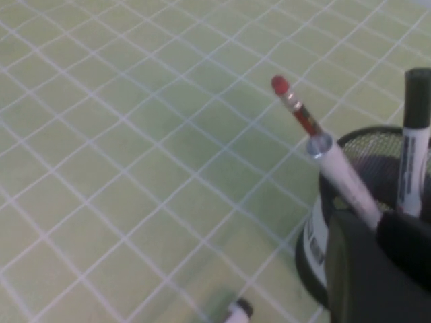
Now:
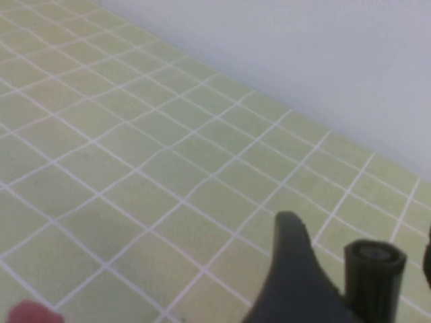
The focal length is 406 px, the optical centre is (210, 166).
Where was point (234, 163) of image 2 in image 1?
[341, 47]
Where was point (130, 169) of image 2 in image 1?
[260, 58]
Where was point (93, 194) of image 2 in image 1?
[237, 78]
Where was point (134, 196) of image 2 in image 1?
[265, 77]
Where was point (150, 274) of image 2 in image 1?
[282, 128]
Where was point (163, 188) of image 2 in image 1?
[285, 70]
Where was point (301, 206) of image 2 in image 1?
[396, 78]
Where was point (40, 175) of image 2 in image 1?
[200, 67]
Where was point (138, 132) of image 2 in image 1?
[262, 29]
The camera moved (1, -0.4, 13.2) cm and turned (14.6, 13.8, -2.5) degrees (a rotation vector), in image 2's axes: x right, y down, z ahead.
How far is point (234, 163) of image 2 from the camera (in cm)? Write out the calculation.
In image 1: (341, 47)
Lens distortion: small
Corrected for the turn = (341, 47) rotated by (-14.6, -13.8, 2.5) degrees = (238, 160)
Shift in x = 238 − 234 = 4 px, too small to triangulate
Depth ≈ 35.4 cm
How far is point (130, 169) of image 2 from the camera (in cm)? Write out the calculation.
In image 1: (260, 58)
Lens distortion: small
Corrected for the turn = (260, 58) rotated by (-14.6, -13.8, 2.5) degrees = (163, 164)
Shift in x = 163 − 130 = 33 px
Pixels from centre = 163 − 210 = -47 px
Depth = (focal length × move right − pixels from centre × move ahead) ÷ shift = (406 × 1 − (-47) × 13.2) ÷ 33 = (406 − (-620.4)) ÷ 33 = 1026.4 ÷ 33 = 31.1 cm
